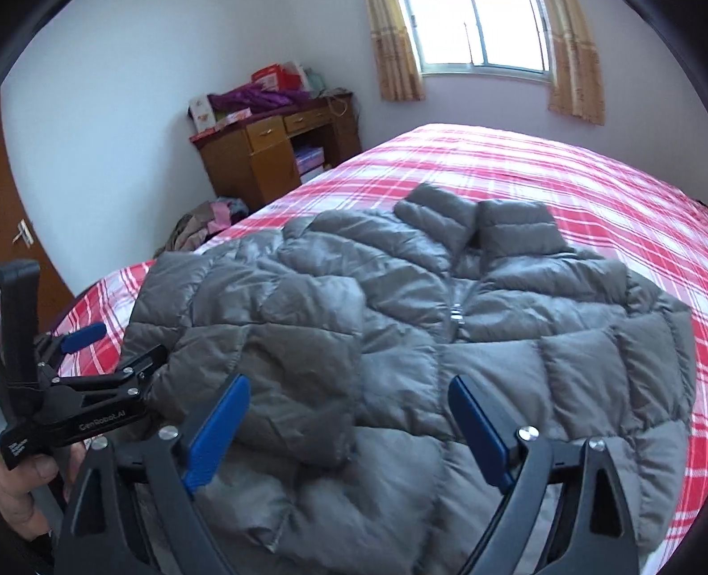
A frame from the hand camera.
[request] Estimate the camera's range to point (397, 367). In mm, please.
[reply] 161 mm
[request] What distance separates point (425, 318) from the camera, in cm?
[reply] 20.7 cm
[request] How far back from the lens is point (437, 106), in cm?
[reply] 164.0 cm
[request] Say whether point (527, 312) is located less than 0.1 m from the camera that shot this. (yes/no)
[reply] No
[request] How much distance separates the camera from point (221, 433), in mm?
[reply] 78 mm
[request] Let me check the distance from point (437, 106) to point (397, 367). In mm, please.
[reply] 2118 mm
